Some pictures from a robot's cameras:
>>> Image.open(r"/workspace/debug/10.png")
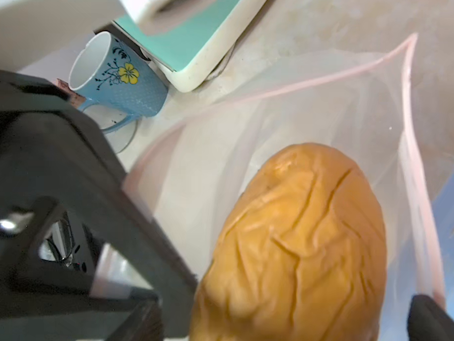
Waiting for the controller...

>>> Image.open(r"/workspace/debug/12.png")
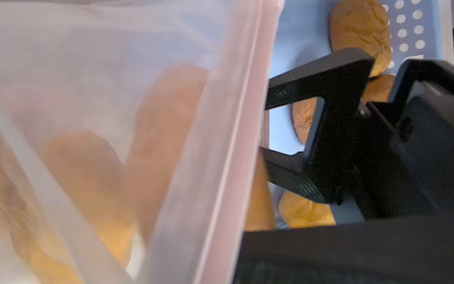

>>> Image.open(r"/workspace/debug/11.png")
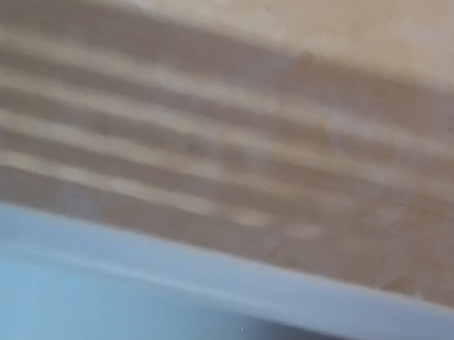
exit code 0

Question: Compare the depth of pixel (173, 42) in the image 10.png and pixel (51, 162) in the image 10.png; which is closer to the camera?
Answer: Pixel (51, 162) in the image 10.png is closer.

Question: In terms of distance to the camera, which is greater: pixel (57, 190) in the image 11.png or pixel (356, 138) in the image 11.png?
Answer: Pixel (57, 190) in the image 11.png, by depth.

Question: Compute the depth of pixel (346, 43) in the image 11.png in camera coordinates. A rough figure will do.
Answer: Looks like 14 cm.

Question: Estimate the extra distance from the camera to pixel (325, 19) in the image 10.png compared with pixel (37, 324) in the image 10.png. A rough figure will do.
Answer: Roughly 23 cm.

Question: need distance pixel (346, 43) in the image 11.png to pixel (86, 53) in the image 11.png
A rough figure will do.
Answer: It comes to 8 cm.

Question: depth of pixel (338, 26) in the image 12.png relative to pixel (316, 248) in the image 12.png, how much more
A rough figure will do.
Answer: Close to 32 cm.

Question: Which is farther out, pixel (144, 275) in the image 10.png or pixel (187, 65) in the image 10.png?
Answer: pixel (187, 65) in the image 10.png

